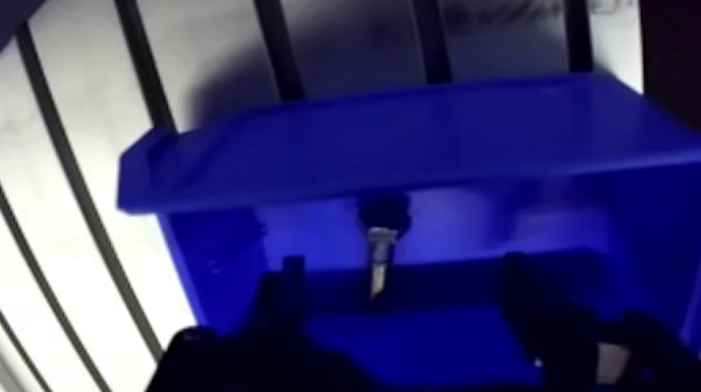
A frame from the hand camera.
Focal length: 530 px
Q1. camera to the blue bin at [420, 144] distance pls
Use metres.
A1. 0.124 m

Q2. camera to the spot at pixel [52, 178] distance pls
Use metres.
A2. 0.199 m

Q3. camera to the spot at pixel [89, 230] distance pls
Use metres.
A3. 0.210 m

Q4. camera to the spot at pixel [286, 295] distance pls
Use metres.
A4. 0.142 m

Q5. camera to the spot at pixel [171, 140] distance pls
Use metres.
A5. 0.160 m

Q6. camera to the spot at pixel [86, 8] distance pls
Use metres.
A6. 0.165 m

